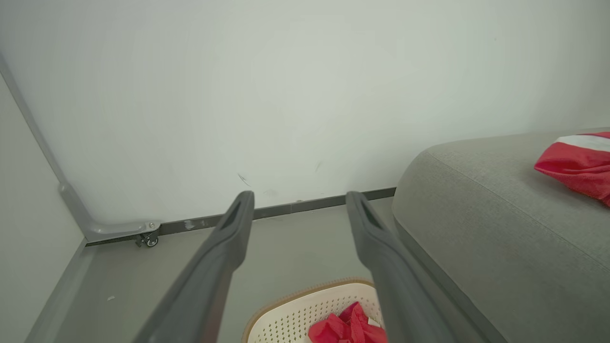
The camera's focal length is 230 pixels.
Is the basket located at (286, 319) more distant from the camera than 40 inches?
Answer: No.
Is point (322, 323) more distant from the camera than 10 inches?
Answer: Yes.
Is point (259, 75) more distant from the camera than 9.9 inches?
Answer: Yes.
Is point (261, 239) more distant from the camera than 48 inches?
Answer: No.
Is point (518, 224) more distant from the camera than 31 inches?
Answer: No.
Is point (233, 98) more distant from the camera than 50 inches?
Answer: No.
